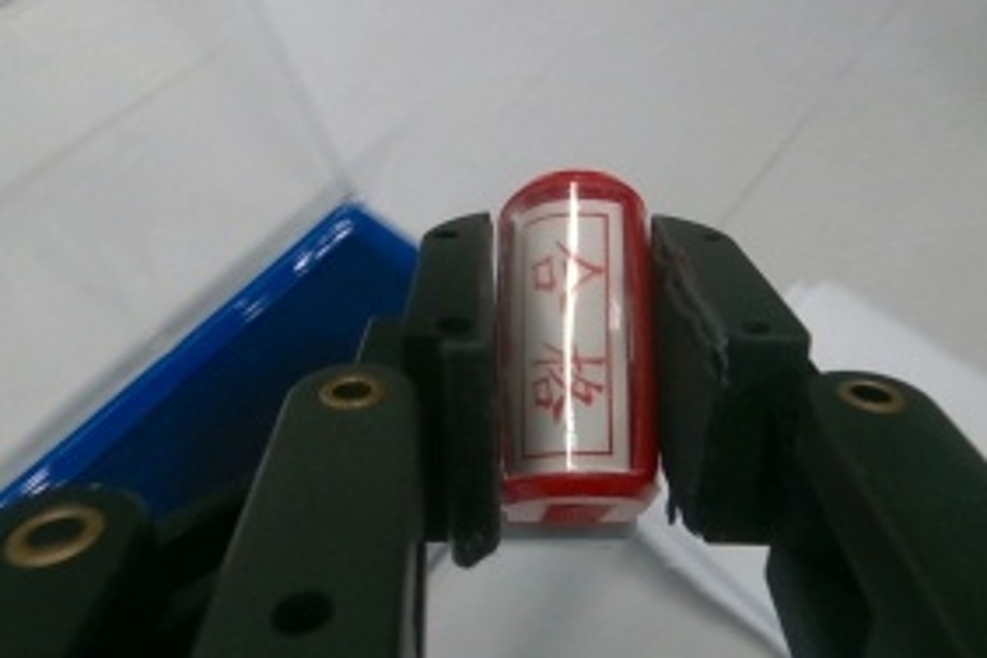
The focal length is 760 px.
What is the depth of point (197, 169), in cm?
24.9
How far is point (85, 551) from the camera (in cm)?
6.0
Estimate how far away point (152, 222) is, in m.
0.237
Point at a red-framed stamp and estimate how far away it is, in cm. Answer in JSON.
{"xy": [572, 355], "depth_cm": 10.0}
